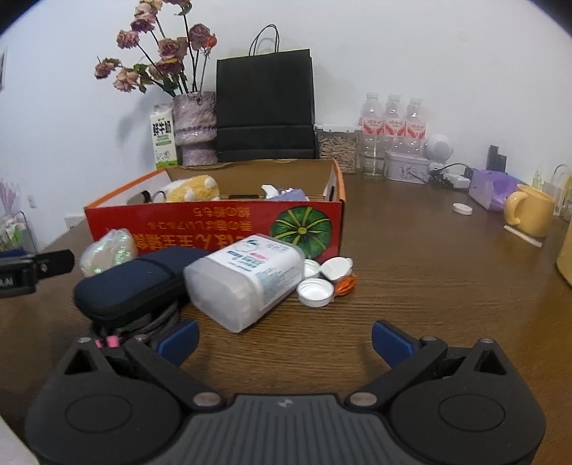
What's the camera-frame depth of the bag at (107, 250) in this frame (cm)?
Around 22.1 centimetres
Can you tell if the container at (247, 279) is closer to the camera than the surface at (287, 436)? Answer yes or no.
No
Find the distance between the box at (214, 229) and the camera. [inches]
Around 10.4 inches
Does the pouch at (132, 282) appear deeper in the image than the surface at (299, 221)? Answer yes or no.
No
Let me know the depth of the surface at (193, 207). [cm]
Around 25.2 centimetres
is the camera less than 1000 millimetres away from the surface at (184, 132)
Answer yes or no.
Yes
